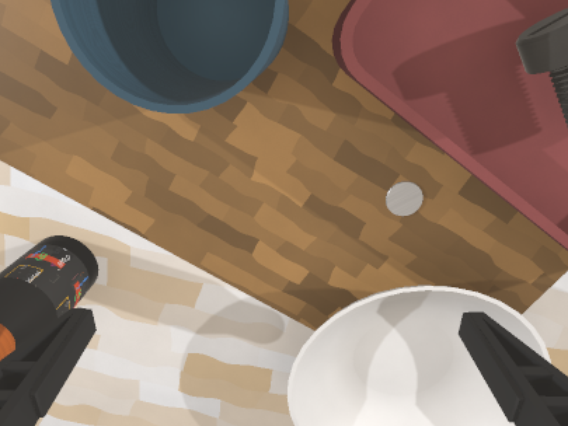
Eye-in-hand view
Question: Less than 20 inches from the camera: is that where the bolt at pixel (565, 53) is?
Answer: yes

Question: Less than 30 inches from the camera: is that where the bowl at pixel (403, 384) is?
Answer: yes

Question: Less than 6 inches from the camera: is that where the spot at pixel (154, 355) is?
Answer: no

Question: Less than 8 inches from the camera: is that where the coin at pixel (404, 198) is?
Answer: no

Question: Less than 30 inches from the camera: is that where the spot at pixel (397, 311) is?
Answer: yes

Question: Less than 13 inches from the camera: is that where the tray at pixel (515, 119) is?
Answer: yes

